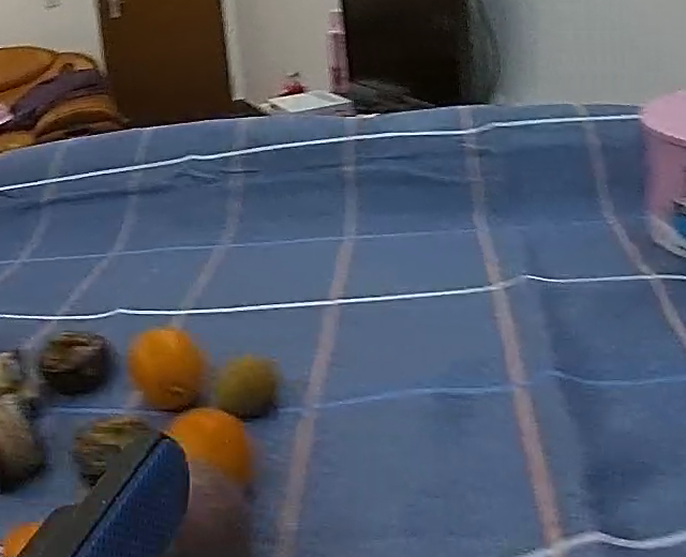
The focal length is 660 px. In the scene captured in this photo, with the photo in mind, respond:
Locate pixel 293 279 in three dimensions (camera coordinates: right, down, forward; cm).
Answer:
(-3.0, 0.0, 39.5)

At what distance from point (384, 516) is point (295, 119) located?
36.2cm

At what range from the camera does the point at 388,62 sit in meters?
1.980

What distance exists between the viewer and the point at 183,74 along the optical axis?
4.305 meters

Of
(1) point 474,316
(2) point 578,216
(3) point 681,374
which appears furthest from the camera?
(2) point 578,216

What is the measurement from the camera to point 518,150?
452 millimetres

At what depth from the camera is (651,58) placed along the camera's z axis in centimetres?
117.7

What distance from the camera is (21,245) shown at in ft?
1.636

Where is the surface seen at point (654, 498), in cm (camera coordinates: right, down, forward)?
(10.4, 7.8, 19.9)

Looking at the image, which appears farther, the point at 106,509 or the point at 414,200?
the point at 414,200

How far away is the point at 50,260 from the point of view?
0.470 metres

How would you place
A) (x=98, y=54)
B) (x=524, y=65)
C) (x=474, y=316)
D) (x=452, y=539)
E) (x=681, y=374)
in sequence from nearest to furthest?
(x=452, y=539), (x=681, y=374), (x=474, y=316), (x=524, y=65), (x=98, y=54)

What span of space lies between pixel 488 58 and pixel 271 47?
2.211m

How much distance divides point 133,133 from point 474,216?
0.302 meters

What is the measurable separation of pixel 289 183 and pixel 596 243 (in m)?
0.223

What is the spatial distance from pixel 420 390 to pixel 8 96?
12.865 ft

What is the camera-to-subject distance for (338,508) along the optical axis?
0.730 feet

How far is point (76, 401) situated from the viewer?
30.3 centimetres

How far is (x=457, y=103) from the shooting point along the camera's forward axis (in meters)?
1.683

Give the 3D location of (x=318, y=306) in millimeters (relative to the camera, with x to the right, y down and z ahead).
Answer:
(-13, 15, 360)

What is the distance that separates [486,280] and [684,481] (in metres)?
0.178

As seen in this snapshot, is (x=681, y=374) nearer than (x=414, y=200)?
Yes

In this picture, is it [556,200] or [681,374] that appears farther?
[556,200]
